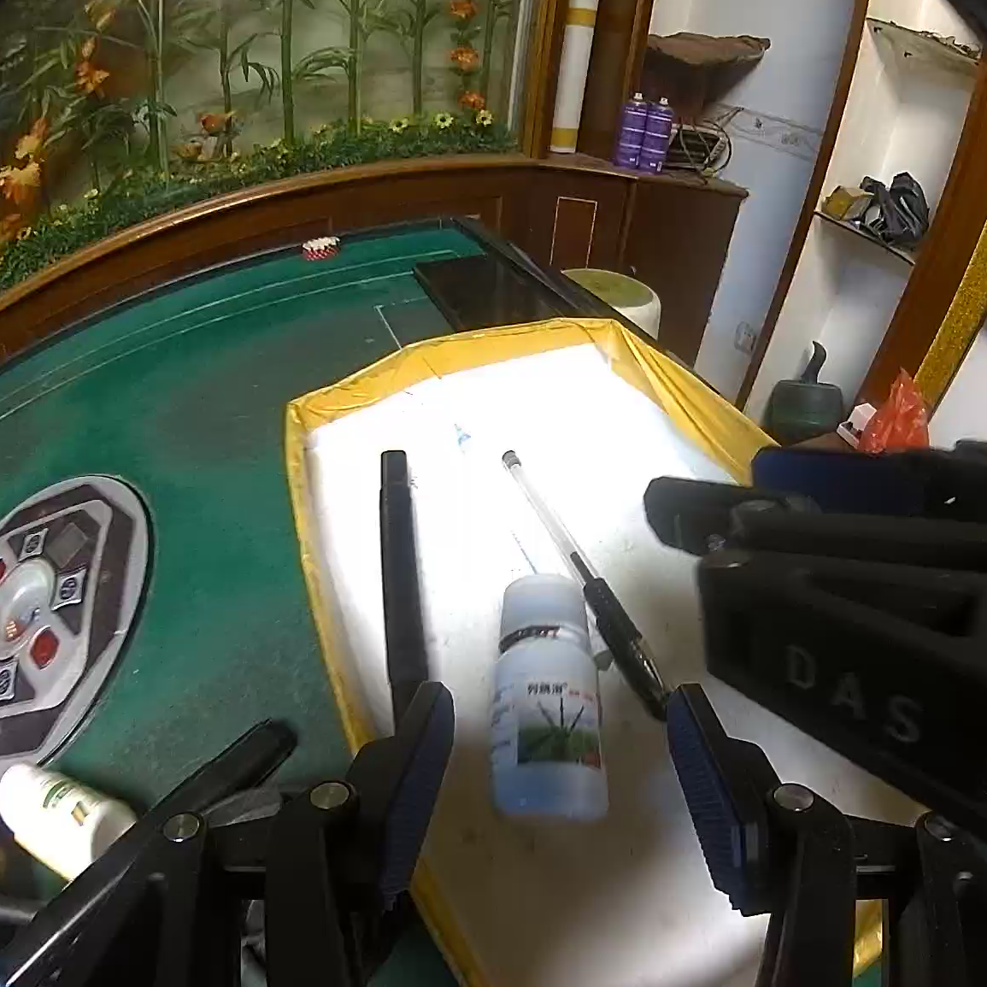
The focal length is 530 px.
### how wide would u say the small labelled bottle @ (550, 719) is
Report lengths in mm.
The breadth of the small labelled bottle @ (550, 719) is about 32 mm.

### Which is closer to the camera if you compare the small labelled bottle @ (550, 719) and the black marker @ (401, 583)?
Looking at the small labelled bottle @ (550, 719) and the black marker @ (401, 583), the camera sits closer to the small labelled bottle.

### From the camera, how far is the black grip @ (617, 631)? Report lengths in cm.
The depth of the black grip @ (617, 631) is 19.1 cm.

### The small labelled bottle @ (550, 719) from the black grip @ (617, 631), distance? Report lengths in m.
The small labelled bottle @ (550, 719) and the black grip @ (617, 631) sit about 0.059 m from each other.

